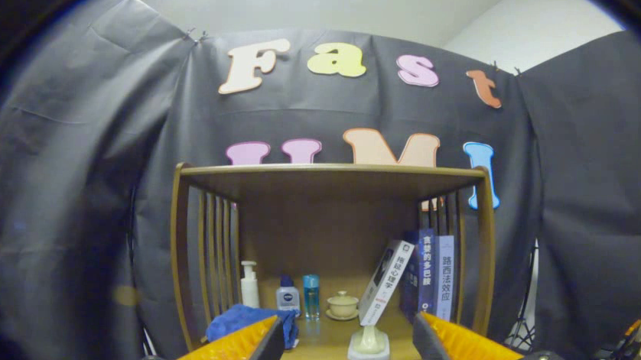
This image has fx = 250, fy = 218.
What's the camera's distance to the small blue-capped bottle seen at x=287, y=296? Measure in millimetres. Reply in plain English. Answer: I'd estimate 567 mm.
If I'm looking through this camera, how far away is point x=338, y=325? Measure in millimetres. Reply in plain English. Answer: Looks like 498 mm.
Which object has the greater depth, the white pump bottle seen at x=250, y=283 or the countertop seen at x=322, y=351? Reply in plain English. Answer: The white pump bottle is the more distant one.
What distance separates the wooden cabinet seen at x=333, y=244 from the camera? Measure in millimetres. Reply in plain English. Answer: 676 mm.
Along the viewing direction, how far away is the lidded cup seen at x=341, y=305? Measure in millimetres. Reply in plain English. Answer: The lidded cup seen at x=341, y=305 sits about 532 mm away.
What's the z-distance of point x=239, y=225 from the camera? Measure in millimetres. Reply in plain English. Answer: Looks like 669 mm.
